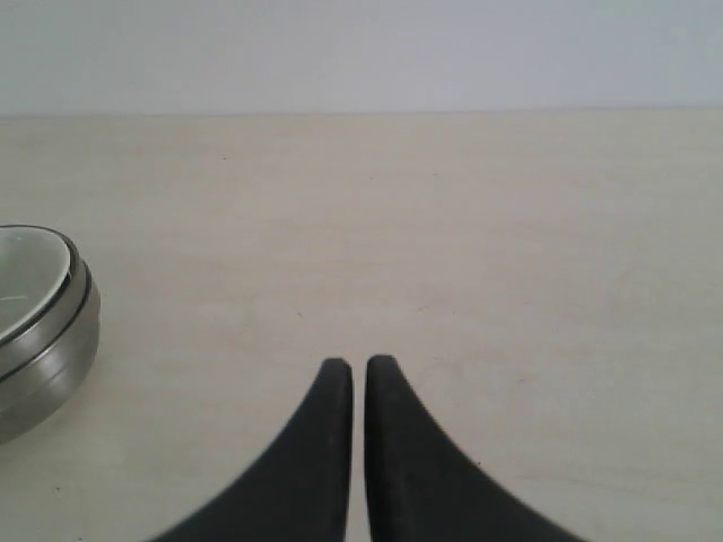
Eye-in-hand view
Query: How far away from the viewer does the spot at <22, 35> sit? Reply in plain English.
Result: Around 67.4 centimetres.
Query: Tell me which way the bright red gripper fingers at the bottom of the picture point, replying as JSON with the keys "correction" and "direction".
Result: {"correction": "The gripper fingers are black, not bright red.", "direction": "up, away from the bottom edge"}
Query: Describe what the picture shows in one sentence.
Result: A pale, mostly empty tabletop with a silver, round container partly in view at the left edge and two dark gripper fingers at the bottom.
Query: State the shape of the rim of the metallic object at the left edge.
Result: Round
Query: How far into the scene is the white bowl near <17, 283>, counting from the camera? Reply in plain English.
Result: Approximately 36.1 centimetres.
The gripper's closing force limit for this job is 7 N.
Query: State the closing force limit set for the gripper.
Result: 7 N
